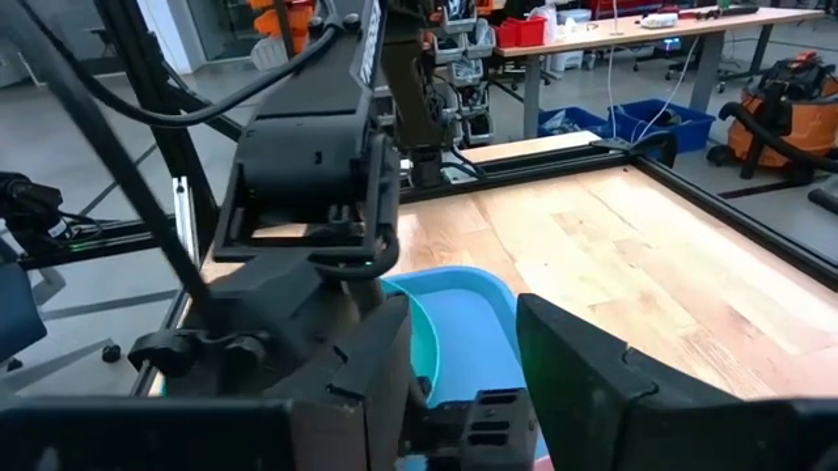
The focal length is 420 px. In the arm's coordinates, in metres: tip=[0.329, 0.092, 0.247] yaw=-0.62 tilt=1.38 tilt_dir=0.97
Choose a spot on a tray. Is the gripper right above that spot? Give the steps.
Tray: pixel (466, 300)
Spot straight below the gripper: below the image
Offset right in the image: about 0.008 m
Offset up in the image: about 0.295 m
Image right, in the arm's axes = (cos(yaw), sin(yaw)) = (cos(-0.62), sin(-0.62)) = (0.814, -0.581)
Image up, in the arm's axes = (-sin(yaw), cos(yaw)) = (0.581, 0.814)
Move = offset right * image right + offset up * image up = 0.008 * (0.814, -0.581) + 0.295 * (0.581, 0.814) = (0.178, 0.235) m
Goal = tip + move = (0.329, 0.092) + (0.178, 0.235) = (0.507, 0.327) m
Distance to move = sqrt(0.178^2 + 0.235^2) = 0.295 m
Lined up (within 0.02 m)? 0.295 >= 0.02, so no
